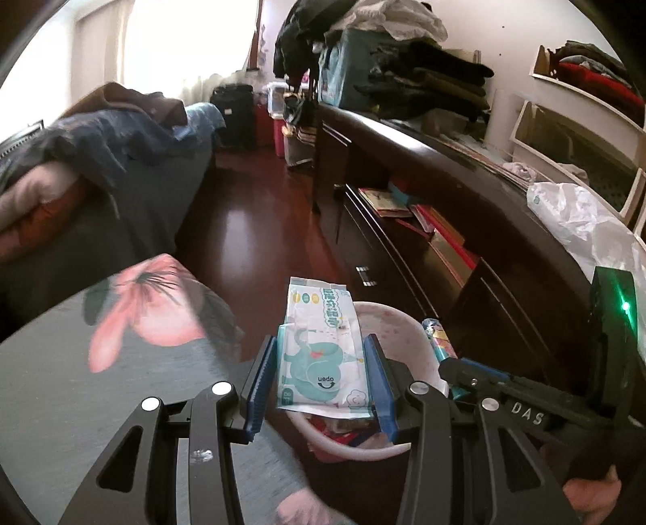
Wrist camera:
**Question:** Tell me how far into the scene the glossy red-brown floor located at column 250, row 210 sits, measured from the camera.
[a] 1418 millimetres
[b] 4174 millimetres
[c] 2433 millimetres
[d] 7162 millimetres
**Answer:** [a] 1418 millimetres

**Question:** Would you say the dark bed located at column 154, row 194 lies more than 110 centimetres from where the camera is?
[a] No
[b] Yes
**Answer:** [a] No

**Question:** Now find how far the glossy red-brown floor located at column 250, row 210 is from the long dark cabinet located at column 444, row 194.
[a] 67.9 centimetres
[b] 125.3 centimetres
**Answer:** [b] 125.3 centimetres

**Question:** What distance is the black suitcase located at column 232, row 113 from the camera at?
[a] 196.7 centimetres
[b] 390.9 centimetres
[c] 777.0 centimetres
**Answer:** [a] 196.7 centimetres

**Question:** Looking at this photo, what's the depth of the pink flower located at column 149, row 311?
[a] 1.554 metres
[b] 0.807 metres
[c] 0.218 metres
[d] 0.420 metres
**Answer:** [c] 0.218 metres

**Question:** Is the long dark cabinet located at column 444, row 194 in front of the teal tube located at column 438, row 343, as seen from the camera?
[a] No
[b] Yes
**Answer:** [a] No

